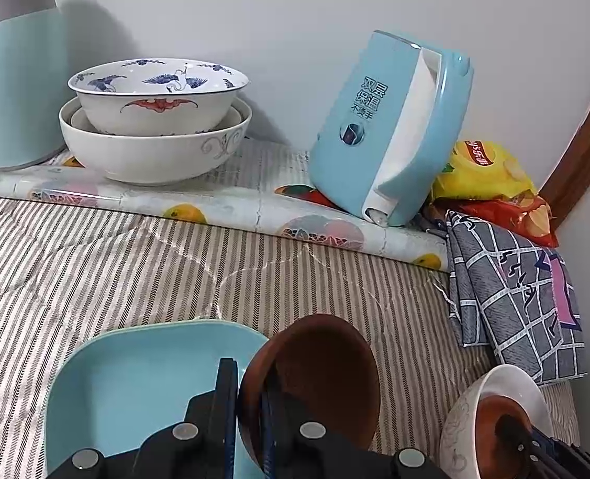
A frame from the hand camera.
Q: Need depth of the blue thermos jug located at (9, 75) from the camera.
A: 9.4cm
B: 40.8cm
C: 85.2cm
D: 19.6cm
A: D
Q: Find the distance between the blue kettle located at (397, 132) and the camera.
A: 50.1cm
B: 90.0cm
C: 15.5cm
D: 27.9cm
A: D
Q: Measure how far the white bowl located at (459, 425) and the blue kettle located at (397, 132) are from each other.
A: 44.3cm
B: 24.5cm
A: B
